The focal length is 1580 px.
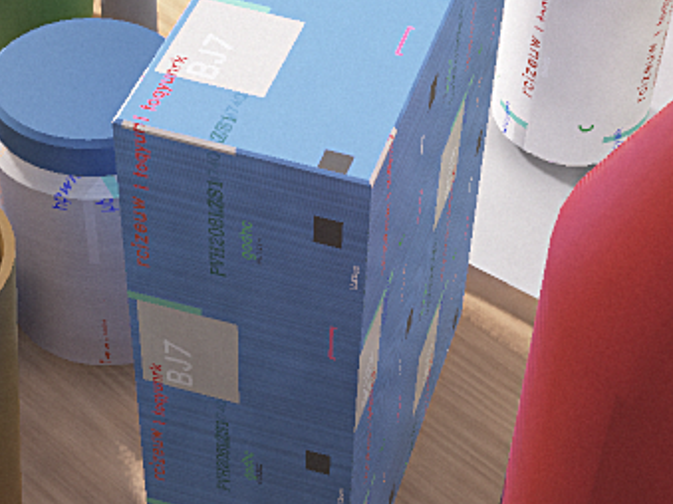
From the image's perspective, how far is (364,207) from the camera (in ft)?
1.138

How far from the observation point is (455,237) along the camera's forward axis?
0.509 m

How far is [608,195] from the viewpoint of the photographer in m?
0.264

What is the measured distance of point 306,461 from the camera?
41.5 centimetres

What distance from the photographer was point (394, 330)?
42.6cm

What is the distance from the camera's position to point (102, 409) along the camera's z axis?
54.6 centimetres

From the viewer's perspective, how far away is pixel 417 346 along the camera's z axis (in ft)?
1.583

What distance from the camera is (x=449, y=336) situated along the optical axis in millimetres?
563
